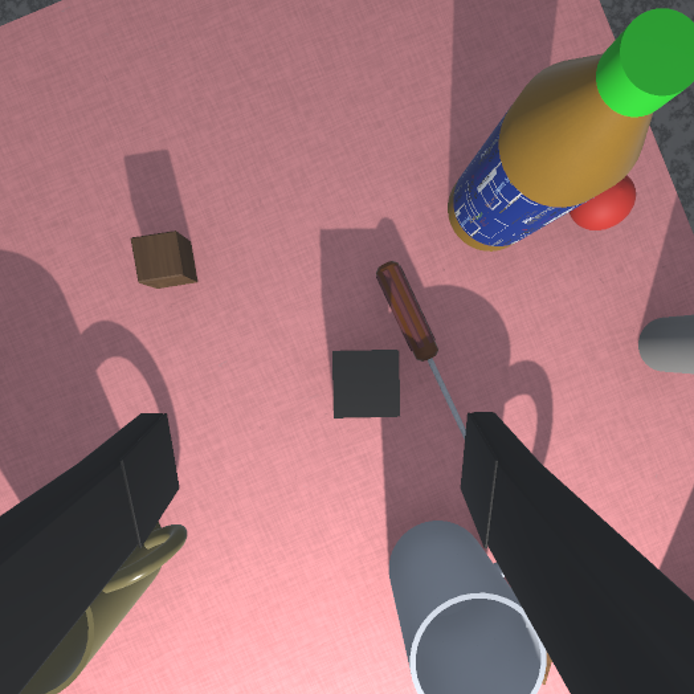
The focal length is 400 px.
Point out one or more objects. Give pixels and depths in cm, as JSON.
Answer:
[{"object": "bottle", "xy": [574, 131], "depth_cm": 17.0}, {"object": "cube", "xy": [366, 383], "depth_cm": 25.7}, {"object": "cylinder", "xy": [681, 345], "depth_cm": 26.5}, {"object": "mug", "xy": [468, 639], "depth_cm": 27.0}, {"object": "ball", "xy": [607, 207], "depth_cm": 26.7}, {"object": "screwdriver", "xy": [412, 323], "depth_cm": 28.1}]

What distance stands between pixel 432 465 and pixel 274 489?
119 mm

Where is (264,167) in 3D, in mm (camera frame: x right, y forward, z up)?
(-60, 298, 131)

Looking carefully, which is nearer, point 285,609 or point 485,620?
point 485,620

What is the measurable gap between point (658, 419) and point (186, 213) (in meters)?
0.38

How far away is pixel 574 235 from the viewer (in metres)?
0.30

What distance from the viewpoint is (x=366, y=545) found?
30.0 centimetres

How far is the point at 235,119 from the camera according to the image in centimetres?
29.7

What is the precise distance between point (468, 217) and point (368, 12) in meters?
0.17

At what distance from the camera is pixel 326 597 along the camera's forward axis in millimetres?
299

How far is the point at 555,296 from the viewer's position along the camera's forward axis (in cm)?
30.3

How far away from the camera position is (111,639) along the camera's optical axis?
29.5cm

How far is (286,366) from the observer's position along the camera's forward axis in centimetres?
29.8

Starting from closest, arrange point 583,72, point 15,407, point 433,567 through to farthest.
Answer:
point 583,72 < point 433,567 < point 15,407

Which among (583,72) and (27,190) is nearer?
(583,72)

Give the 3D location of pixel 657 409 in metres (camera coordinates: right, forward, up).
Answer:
(0.235, 0.304, -0.048)

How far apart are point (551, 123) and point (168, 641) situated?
403mm

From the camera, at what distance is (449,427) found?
11.85 inches
